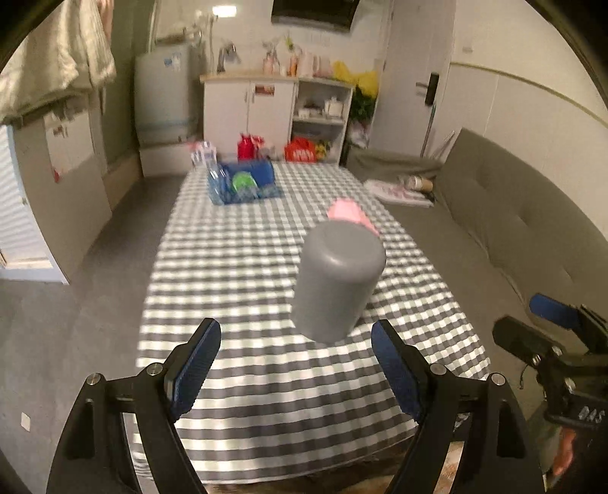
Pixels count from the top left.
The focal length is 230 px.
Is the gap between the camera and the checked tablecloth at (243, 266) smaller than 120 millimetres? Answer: No.
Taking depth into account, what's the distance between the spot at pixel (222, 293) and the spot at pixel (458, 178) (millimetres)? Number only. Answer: 1210
